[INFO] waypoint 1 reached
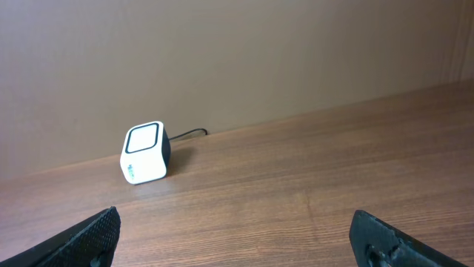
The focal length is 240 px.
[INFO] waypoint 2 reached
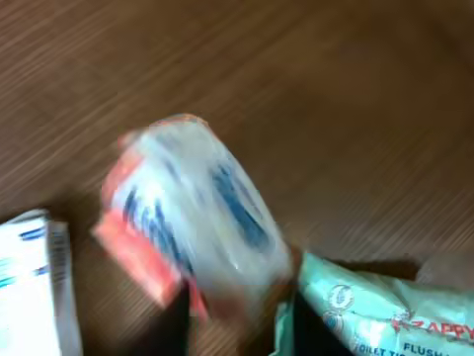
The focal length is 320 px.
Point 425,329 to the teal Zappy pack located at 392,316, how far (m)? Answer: 0.018
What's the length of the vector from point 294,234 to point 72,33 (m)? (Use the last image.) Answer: 0.182
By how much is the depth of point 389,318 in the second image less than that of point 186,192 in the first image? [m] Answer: 0.259
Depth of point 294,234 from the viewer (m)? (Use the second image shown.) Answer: 0.204
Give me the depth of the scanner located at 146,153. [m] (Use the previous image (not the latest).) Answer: 0.486
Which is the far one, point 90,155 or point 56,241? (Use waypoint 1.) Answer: point 90,155
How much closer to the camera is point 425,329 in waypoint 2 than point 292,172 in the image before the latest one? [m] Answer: 0.239
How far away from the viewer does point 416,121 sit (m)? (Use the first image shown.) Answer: 0.466
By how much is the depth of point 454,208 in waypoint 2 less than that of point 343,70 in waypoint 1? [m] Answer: 0.334
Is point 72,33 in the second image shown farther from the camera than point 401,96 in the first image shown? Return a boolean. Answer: false
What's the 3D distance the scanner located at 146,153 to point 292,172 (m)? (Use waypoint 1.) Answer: 0.288
